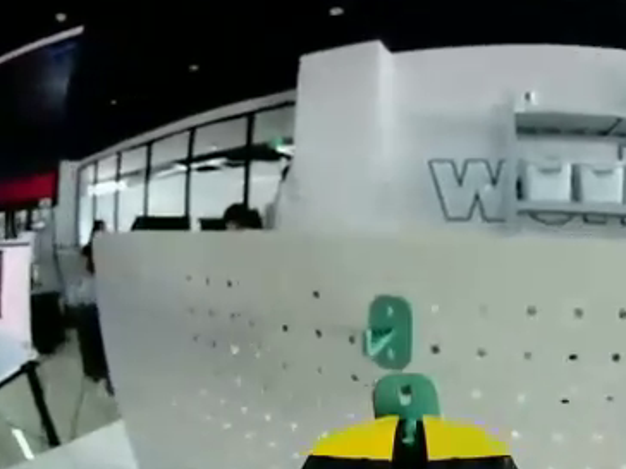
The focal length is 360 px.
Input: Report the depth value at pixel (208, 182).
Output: 447.0 cm
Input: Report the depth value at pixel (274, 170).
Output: 392.5 cm
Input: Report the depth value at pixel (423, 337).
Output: 19.1 cm
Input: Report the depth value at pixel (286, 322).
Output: 24.1 cm
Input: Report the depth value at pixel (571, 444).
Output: 14.4 cm
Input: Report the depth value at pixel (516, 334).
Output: 16.3 cm
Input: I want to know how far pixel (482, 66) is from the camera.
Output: 235.6 cm
